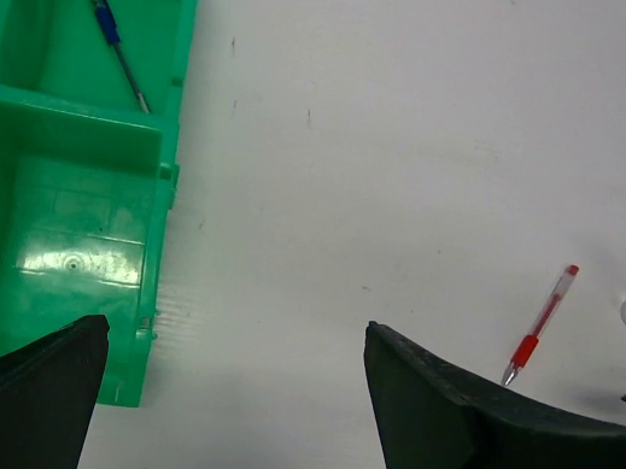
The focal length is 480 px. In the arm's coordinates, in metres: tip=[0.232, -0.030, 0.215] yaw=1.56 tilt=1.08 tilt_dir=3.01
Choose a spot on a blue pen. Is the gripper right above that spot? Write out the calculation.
Blue pen: at (103, 12)
Going straight down, the gripper lands at: (181, 349)
Error right in the picture ≈ -0.073 m
Error up in the picture ≈ 0.255 m
Picture right, in the arm's axes = (cos(yaw), sin(yaw)) = (cos(1.56), sin(1.56)) = (0.011, 1.000)
Picture up, in the arm's axes = (-sin(yaw), cos(yaw)) = (-1.000, 0.011)
Move = error right · picture right + error up · picture up = -0.073 · (0.011, 1.000) + 0.255 · (-1.000, 0.011) = (-0.256, -0.070) m
Target = tip + move = (0.232, -0.030) + (-0.256, -0.070) = (-0.024, -0.100) m
Length of the move = √((-0.256)² + (-0.070)²) = 0.265 m
Lined up (within 0.02 m)? 0.265 ≥ 0.02, so no
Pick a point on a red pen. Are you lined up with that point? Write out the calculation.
Red pen: at (524, 351)
Going straight down, the gripper lands at: (181, 349)
Error right in the picture ≈ 0.292 m
Error up in the picture ≈ 0.004 m
Picture right, in the arm's axes = (cos(yaw), sin(yaw)) = (cos(1.56), sin(1.56)) = (0.011, 1.000)
Picture up, in the arm's axes = (-sin(yaw), cos(yaw)) = (-1.000, 0.011)
Move = error right · picture right + error up · picture up = 0.292 · (0.011, 1.000) + 0.004 · (-1.000, 0.011) = (-0.001, 0.292) m
Target = tip + move = (0.232, -0.030) + (-0.001, 0.292) = (0.231, 0.262) m
Length of the move = √((-0.001)² + 0.292²) = 0.292 m
Lined up (within 0.02 m)? 0.292 ≥ 0.02, so no
